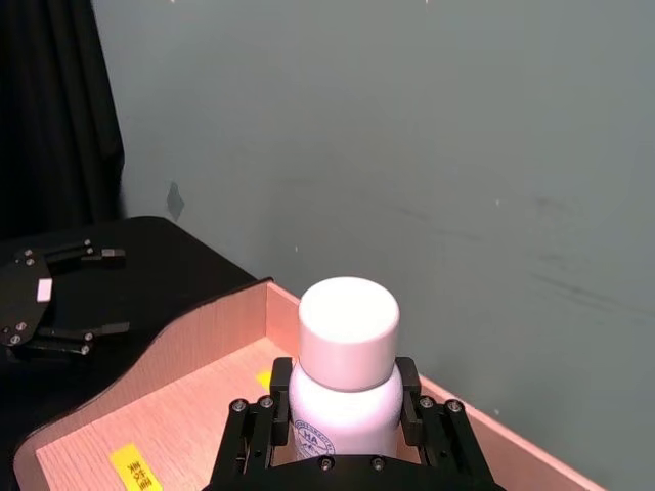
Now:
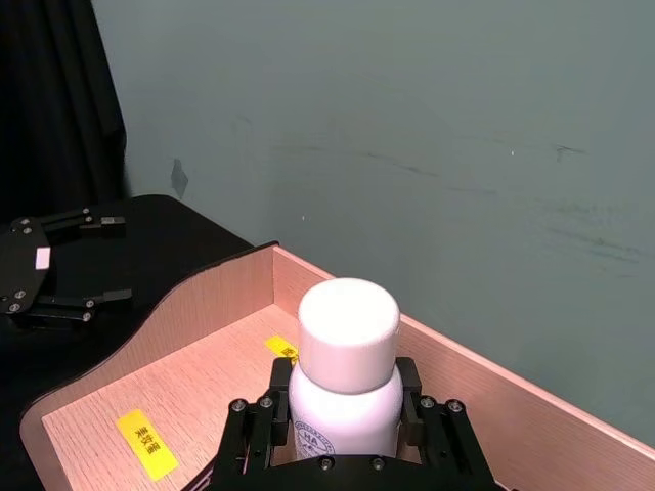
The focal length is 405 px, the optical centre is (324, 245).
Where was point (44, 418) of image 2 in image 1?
[38, 452]
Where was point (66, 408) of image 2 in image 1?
[60, 441]
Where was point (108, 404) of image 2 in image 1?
[102, 438]
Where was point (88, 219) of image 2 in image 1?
[89, 251]
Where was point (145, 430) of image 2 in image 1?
[138, 465]
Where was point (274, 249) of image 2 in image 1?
[268, 285]
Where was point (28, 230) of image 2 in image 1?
[30, 261]
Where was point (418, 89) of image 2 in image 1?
[409, 135]
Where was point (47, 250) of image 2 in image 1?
[49, 281]
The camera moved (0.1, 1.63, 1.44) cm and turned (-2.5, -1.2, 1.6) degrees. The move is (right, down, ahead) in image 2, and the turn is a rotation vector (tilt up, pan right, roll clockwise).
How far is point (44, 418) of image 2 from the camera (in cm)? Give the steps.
Same point in image 1: (38, 452)
Lens distortion: small
With the camera's turn undone = (38, 452) rotated by (2.5, 1.2, -1.6) degrees = (62, 435)
Parallax in x = 62 − 44 = 18 px
Pixels from centre = 62 − 324 = -262 px
Depth = (focal length × move right − pixels from centre × move ahead) ÷ parallax = (405 × 0.1 − (-262) × 1.44) ÷ 18 = (40.5 − (-377.28)) ÷ 18 = 417.78 ÷ 18 = 23.2 cm
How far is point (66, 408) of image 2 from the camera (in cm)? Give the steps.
Same point in image 1: (60, 441)
Lens distortion: small
With the camera's turn undone = (60, 441) rotated by (2.5, 1.2, -1.6) degrees = (82, 424)
Parallax in x = 82 − 66 = 16 px
Pixels from centre = 82 − 324 = -242 px
Depth = (focal length × move right − pixels from centre × move ahead) ÷ parallax = (405 × 0.1 − (-242) × 1.44) ÷ 16 = (40.5 − (-348.48)) ÷ 16 = 388.98 ÷ 16 = 24.3 cm
